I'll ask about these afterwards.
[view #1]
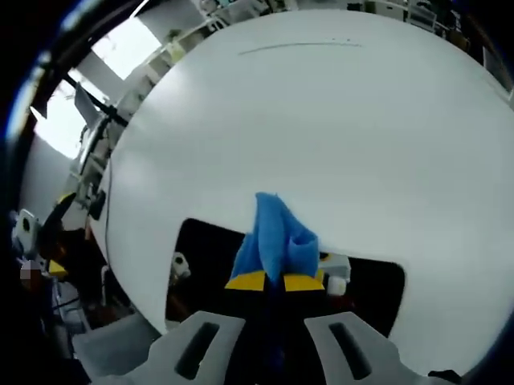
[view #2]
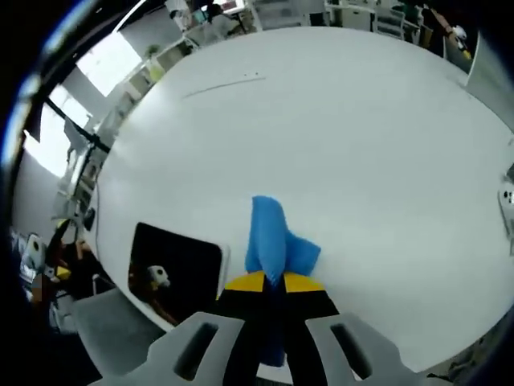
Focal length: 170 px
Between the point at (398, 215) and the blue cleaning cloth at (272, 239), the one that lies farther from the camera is the point at (398, 215).
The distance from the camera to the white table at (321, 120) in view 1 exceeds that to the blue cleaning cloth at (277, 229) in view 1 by 5.3 cm.
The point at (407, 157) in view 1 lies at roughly 12.5 cm from the camera.
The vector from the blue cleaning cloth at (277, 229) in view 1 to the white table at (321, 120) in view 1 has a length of 13.2 cm.
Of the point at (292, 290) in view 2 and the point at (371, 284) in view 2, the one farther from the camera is the point at (371, 284) in view 2.
